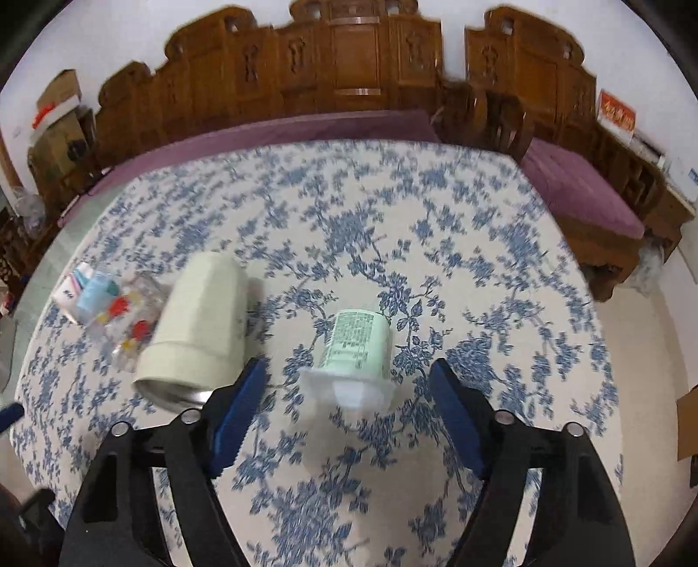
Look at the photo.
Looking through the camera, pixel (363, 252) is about 30 cm away.
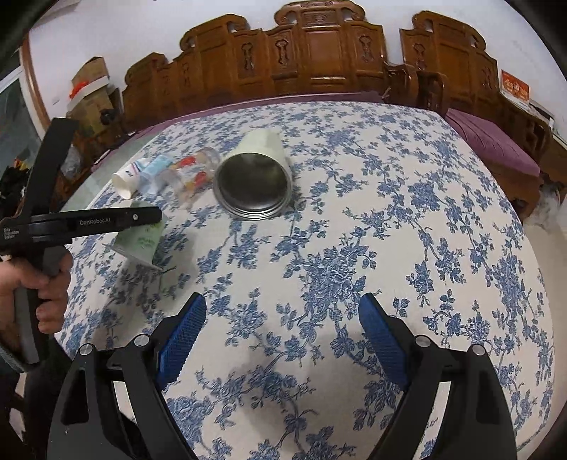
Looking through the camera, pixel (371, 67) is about 86 cm away.
